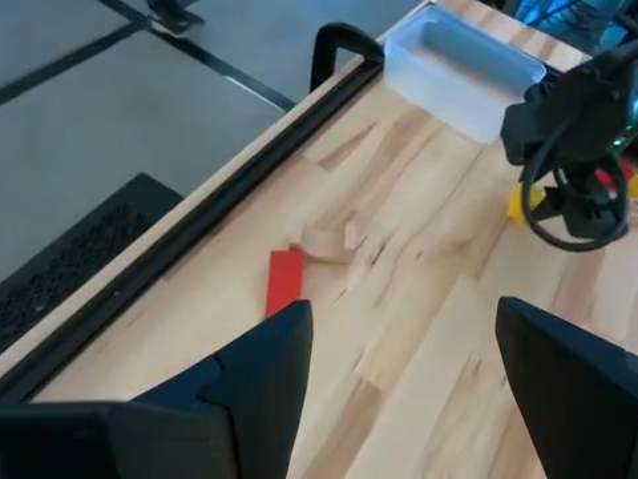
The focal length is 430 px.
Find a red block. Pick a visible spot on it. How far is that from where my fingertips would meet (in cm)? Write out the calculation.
Where the fingertips would meet: at (404, 319), depth: about 11.0 cm
Red block: at (285, 260), depth: about 39.2 cm
Forward = object depth - fingertip depth = 39.2 - 11.0 = 28.2 cm
Right of the fingertips: about -8.2 cm
Down from the fingertips: about -0.4 cm
Distance = sqrt(forward^2 + right^2 + down^2) = sqrt(28.2^2 + (-8.2)^2 + (-0.4)^2) = 29.4 cm
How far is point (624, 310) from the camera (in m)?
0.453
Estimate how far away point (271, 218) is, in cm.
44.1
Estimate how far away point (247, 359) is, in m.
0.072
